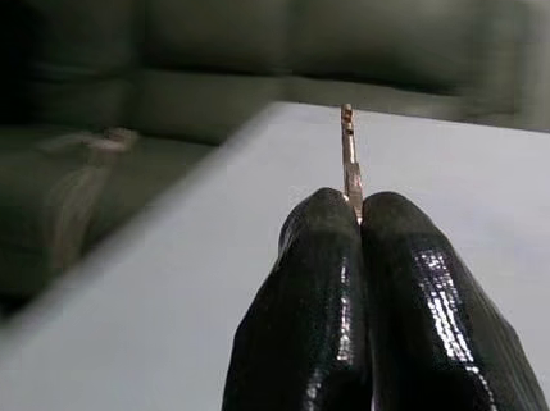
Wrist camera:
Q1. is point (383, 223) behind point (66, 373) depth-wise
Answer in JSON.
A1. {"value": false}

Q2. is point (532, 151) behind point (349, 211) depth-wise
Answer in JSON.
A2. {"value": true}

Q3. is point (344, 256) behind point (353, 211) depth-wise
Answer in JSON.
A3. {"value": false}

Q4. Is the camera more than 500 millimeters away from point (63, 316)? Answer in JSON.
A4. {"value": false}

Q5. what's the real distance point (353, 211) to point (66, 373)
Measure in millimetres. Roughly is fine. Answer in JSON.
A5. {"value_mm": 209}

